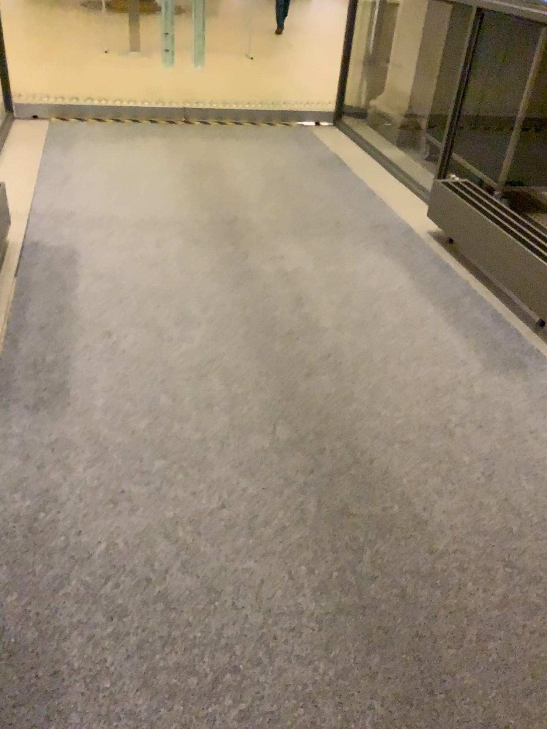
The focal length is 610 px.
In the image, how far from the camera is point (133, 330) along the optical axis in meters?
2.45

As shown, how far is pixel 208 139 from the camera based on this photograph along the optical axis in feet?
15.7

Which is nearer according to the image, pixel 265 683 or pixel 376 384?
pixel 265 683

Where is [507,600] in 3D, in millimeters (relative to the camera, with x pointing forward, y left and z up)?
(1541, -592, -616)

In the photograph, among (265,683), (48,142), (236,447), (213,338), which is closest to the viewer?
(265,683)

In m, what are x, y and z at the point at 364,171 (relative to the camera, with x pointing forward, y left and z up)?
(4.43, -0.67, 1.35)

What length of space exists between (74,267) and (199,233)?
2.37 feet

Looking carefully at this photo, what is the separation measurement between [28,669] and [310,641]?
0.62 metres

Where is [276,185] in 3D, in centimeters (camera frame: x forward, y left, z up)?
(402, -3, 113)

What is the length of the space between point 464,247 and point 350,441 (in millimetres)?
1618

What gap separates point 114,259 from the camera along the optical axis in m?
2.95

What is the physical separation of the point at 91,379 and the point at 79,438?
0.32m

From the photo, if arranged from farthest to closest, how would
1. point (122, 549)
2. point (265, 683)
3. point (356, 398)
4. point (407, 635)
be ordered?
point (356, 398), point (122, 549), point (407, 635), point (265, 683)

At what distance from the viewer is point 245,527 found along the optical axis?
1678 mm

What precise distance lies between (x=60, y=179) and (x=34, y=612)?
3.02 metres

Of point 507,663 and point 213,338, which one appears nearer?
point 507,663

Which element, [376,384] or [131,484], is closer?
[131,484]

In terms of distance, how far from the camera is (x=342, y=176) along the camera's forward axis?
428 cm

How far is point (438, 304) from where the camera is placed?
111 inches

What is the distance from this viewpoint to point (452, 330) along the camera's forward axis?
2635 mm

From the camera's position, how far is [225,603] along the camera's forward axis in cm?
148

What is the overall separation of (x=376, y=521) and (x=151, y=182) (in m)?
2.87

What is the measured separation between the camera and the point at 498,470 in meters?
1.94
